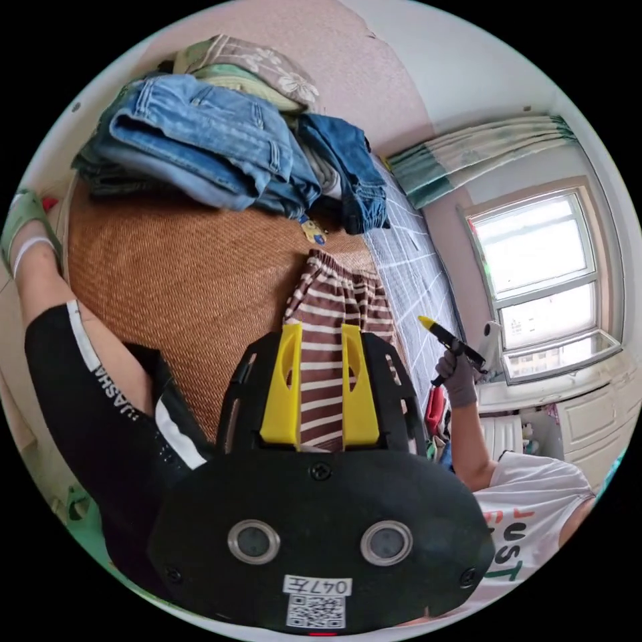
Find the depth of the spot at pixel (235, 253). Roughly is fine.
31 centimetres
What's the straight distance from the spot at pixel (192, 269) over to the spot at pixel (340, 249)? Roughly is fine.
42 centimetres
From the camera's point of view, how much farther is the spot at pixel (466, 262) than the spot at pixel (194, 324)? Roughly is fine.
165 centimetres
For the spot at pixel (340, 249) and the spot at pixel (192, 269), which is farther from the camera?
The spot at pixel (340, 249)
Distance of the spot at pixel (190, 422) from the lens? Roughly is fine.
20 centimetres
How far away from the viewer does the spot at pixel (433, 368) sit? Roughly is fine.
112 centimetres
